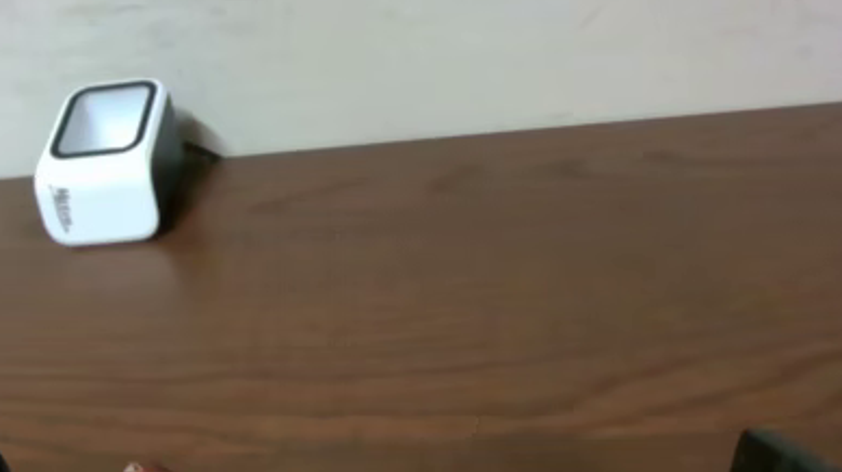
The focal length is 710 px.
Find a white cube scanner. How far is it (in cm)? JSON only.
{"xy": [109, 172], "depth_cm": 47.4}
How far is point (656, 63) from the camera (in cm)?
53.8
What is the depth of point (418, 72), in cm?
55.8
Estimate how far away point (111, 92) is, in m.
0.534
